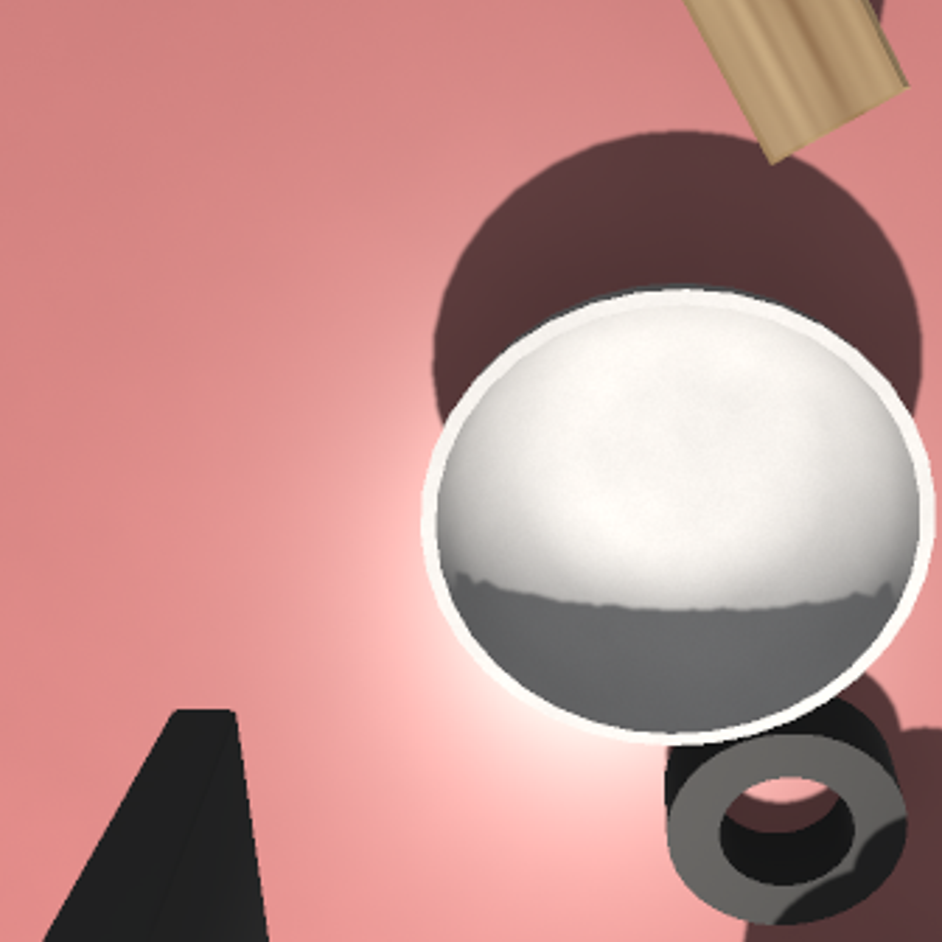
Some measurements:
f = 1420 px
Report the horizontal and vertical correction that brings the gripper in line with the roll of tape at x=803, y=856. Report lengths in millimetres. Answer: right 35 / down 182
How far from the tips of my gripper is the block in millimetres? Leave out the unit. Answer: 177
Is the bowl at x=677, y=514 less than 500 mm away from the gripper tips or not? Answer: Yes.
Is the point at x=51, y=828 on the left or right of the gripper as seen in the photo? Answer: left
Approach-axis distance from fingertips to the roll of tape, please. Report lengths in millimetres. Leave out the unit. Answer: 194
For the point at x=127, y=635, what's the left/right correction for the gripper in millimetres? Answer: left 125
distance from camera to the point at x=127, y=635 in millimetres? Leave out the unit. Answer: 334
